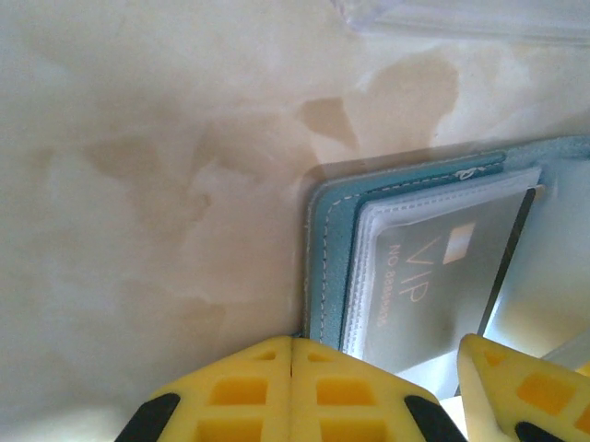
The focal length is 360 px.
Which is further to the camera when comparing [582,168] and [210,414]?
[582,168]

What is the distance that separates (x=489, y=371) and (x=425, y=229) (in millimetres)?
42

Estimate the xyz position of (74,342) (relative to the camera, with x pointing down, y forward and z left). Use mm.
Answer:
(22, 66, 40)

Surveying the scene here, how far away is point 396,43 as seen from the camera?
6.9cm

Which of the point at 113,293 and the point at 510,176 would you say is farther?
the point at 510,176

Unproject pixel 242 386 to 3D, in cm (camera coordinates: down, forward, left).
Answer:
(3.3, 7.3, 0.9)

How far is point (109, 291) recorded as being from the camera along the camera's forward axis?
6.5 cm

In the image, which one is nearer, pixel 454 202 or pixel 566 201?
pixel 454 202

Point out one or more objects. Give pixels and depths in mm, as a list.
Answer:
- card [433, 276]: 97 mm

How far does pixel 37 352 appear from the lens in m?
0.064

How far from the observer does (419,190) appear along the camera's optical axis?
0.084 meters

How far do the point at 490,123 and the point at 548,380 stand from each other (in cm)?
6.4

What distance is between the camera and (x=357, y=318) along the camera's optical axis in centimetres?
9.1

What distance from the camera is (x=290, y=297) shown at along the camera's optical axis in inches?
3.42

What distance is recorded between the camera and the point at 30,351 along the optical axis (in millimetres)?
63

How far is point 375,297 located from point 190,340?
0.148 ft

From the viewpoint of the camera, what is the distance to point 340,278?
8.5 cm
